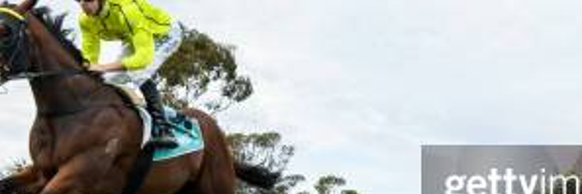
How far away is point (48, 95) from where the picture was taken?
6909mm

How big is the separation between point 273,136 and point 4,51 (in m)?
42.6

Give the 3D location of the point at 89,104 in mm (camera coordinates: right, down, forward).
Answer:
(-1346, 53, 6995)

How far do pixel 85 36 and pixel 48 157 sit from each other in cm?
110

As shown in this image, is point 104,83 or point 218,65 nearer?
point 104,83

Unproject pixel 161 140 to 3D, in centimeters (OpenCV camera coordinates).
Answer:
(-92, 31, 743)

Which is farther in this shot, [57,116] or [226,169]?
[226,169]

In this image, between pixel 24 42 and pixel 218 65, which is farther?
pixel 218 65

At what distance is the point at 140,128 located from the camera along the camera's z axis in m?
7.32

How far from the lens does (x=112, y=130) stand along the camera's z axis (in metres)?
6.98

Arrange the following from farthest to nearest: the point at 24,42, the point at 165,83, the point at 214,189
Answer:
1. the point at 165,83
2. the point at 214,189
3. the point at 24,42

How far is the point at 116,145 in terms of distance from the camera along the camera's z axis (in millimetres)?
6992

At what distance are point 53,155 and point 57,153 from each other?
0.12 feet

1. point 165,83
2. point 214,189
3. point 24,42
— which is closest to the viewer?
point 24,42

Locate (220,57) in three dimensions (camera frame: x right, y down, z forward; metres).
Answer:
(-2.77, -1.53, 41.13)

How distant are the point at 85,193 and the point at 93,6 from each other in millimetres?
1276

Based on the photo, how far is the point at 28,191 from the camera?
23.0 ft

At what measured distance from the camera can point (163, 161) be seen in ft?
24.8

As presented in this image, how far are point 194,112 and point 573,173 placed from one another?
34.7ft

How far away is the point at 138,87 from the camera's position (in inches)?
298

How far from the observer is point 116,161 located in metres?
7.15

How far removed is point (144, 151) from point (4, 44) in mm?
1267

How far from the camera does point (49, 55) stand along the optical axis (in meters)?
7.10
